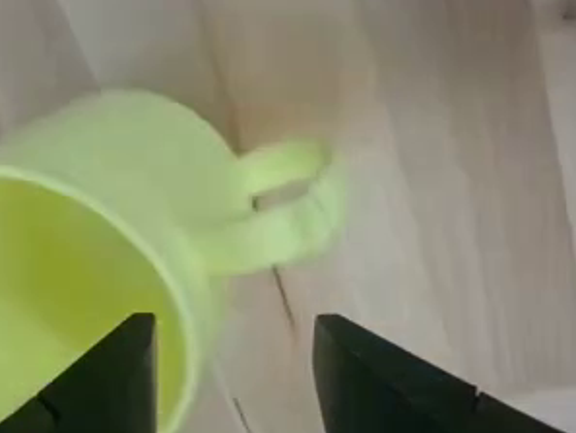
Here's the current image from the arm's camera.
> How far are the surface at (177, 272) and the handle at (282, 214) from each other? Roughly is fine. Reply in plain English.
Roughly 1 inch.
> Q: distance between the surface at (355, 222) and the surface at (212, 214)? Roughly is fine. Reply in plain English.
About 3 inches.
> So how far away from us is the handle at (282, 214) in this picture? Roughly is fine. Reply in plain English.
I'd say 5 inches.
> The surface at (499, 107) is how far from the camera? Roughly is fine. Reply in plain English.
It's about 8 inches away.
